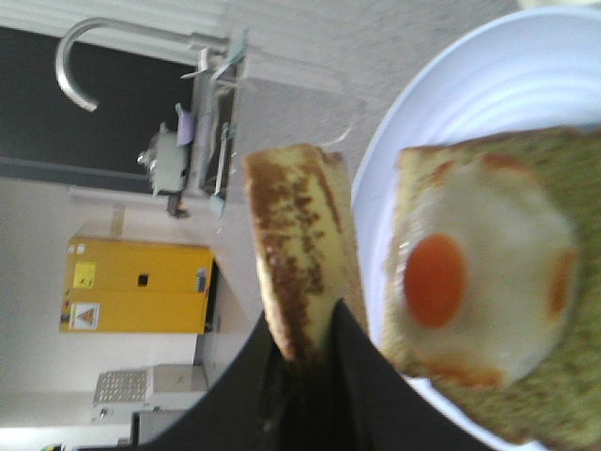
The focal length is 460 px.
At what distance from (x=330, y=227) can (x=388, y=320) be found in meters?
0.15

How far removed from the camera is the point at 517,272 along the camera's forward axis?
0.15 metres

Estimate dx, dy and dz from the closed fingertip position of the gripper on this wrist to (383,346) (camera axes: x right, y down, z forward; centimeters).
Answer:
(4.1, 3.6, 12.2)

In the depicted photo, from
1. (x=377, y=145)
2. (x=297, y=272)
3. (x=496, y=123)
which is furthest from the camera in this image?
(x=377, y=145)

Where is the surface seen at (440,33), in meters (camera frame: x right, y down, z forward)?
(0.084, -0.106, 0.273)

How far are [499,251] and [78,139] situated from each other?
78.66 inches

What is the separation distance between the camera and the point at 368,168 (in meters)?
0.27

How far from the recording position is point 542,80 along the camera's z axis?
197 millimetres

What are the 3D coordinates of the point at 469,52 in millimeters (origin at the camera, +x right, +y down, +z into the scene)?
(73, -69, 199)

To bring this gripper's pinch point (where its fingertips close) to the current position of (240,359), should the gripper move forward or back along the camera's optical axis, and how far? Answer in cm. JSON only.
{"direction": "back", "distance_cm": 2.9}

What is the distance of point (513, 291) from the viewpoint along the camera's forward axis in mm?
150

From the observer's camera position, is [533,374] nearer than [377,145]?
Yes

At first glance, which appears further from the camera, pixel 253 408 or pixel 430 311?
pixel 430 311

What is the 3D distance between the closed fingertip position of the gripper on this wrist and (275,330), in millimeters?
24

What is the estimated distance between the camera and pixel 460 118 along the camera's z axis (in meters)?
0.24

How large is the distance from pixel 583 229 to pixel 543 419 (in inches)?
2.35

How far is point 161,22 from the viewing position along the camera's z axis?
1459 mm

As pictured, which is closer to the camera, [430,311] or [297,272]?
[297,272]

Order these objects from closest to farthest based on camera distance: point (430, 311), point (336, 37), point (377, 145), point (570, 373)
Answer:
point (570, 373) → point (430, 311) → point (377, 145) → point (336, 37)

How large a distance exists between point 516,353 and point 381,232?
13.2 cm

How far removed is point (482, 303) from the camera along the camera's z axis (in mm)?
161

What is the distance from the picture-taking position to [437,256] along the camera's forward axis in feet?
0.61

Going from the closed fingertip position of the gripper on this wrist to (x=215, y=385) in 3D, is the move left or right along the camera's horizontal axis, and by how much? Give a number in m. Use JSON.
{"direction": "left", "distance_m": 0.017}

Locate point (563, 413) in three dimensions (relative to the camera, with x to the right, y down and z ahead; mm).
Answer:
(79, 59, 138)

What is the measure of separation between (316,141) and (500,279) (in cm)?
30.7

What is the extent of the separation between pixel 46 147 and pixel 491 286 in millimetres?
2015

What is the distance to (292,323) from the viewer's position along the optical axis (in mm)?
89
